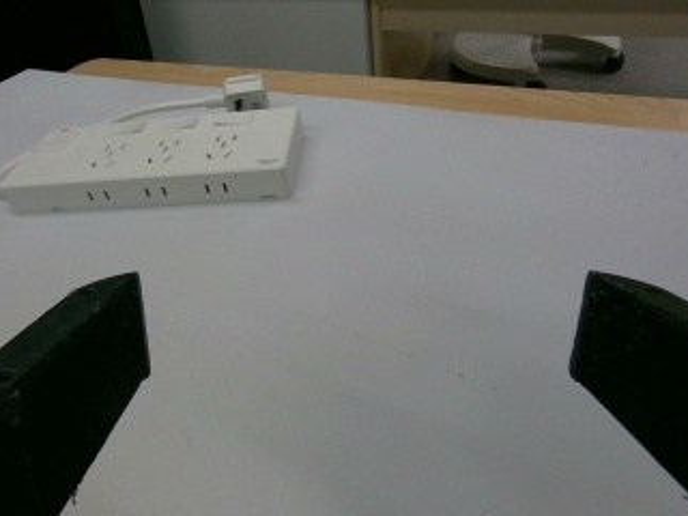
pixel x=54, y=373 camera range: 6.3 cm.
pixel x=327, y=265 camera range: 26.1 cm.
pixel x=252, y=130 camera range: 33.5 cm.
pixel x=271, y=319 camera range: 23.5 cm.
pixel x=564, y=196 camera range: 28.6 cm.
